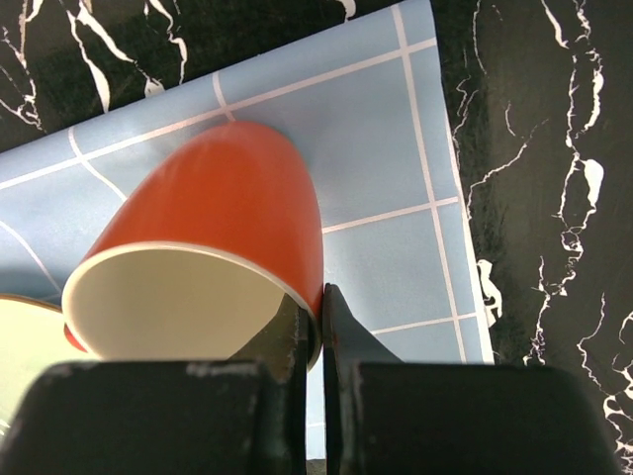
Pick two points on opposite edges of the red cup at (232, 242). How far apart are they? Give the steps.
Physical span ~ 7.0 cm
Edges: (99, 238), (321, 245)
Apparent span = sqrt((321 - 99)**2 + (245 - 238)**2) = 222 px
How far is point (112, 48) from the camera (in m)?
0.184
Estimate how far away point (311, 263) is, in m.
0.126
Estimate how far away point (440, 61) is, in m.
0.176
